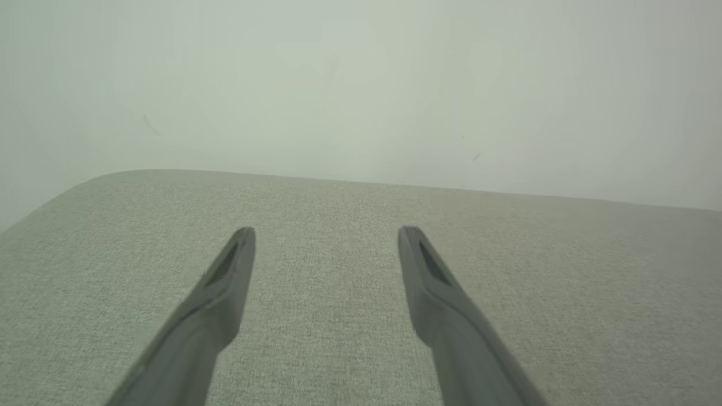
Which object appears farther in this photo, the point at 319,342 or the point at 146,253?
the point at 146,253

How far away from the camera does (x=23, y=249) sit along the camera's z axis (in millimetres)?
293

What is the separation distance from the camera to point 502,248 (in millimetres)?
362

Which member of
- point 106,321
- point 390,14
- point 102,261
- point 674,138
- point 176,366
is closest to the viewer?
point 176,366

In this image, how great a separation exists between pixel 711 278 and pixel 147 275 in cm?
52.2

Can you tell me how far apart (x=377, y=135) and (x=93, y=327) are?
52.0 cm

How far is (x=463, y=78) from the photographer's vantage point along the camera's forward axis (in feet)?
2.026

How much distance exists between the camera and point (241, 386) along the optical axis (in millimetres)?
201

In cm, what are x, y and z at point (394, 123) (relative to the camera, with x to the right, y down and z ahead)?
(5.7, -13.8, 64.1)

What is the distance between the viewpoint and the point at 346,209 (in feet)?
1.323

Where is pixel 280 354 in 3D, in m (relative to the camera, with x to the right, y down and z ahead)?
(-0.052, 0.099, 0.223)

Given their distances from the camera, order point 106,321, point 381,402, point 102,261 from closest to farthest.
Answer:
point 381,402
point 106,321
point 102,261

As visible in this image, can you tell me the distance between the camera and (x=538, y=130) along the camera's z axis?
0.663 meters

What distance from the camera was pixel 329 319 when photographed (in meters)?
0.253

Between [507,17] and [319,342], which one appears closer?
[319,342]

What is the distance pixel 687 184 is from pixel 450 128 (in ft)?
1.589

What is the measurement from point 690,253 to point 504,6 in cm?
41.7

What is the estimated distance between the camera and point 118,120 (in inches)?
23.75

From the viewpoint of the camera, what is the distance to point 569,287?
316mm

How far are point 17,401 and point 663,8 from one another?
88.8 cm

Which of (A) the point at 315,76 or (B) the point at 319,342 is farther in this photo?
(A) the point at 315,76

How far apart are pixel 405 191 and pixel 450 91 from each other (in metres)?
0.248

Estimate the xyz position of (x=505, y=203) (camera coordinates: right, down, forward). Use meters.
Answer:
(0.181, 0.001, 0.468)
